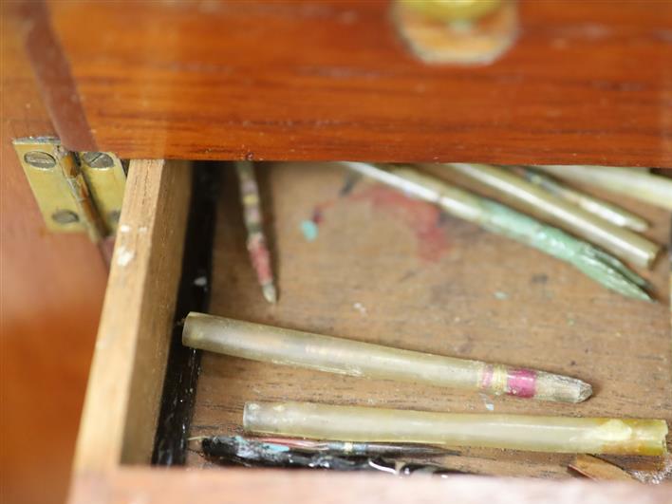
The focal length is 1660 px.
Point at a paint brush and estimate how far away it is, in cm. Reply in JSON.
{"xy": [458, 429], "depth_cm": 28.6}
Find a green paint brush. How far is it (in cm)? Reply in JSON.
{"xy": [511, 227], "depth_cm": 31.7}
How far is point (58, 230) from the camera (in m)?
0.308
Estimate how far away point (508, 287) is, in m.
0.313
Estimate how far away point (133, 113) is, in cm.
27.1
